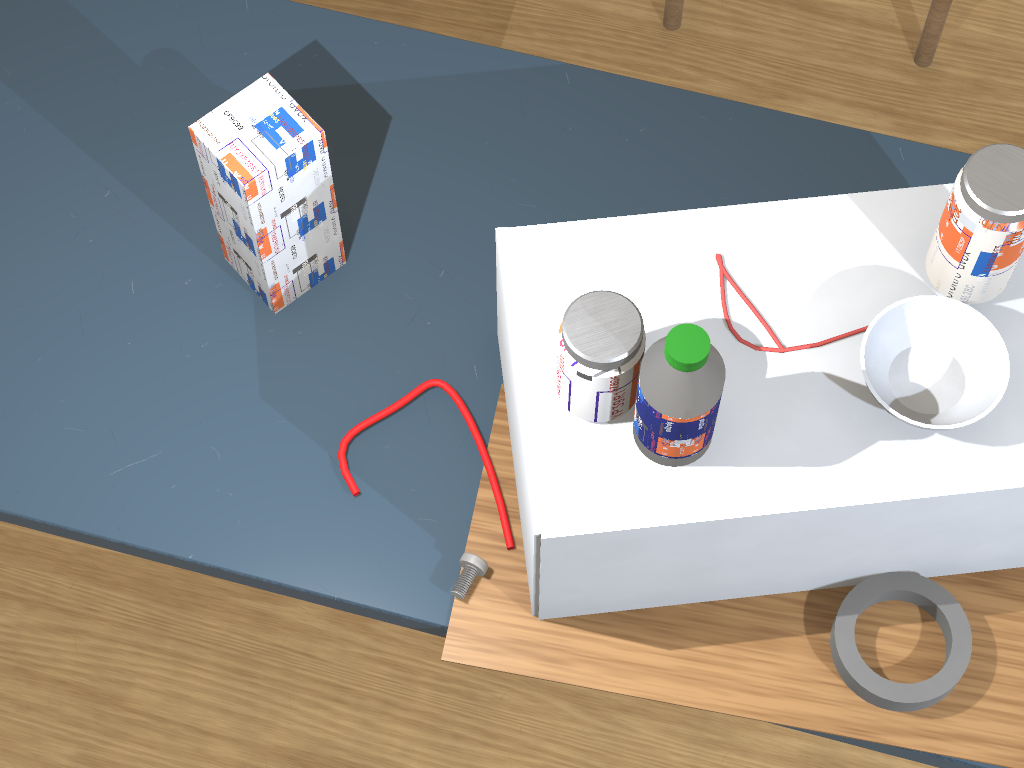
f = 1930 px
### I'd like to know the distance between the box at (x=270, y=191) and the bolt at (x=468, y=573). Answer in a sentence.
The distance separating the box at (x=270, y=191) and the bolt at (x=468, y=573) is roughly 0.34 meters.

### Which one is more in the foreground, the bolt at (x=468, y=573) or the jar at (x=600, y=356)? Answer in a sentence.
Looking at the bolt at (x=468, y=573) and the jar at (x=600, y=356), what sits nearer the lens is the jar.

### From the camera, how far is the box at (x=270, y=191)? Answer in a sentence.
The distance from the camera to the box at (x=270, y=191) comes out to 1.50 meters.

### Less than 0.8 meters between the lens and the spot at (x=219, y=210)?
no

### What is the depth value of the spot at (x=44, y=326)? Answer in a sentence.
From the lens, the spot at (x=44, y=326) is about 1.65 meters away.

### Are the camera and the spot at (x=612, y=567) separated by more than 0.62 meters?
yes

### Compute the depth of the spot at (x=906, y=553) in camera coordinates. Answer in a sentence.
By my estimate, the spot at (x=906, y=553) is 1.49 meters from the camera.

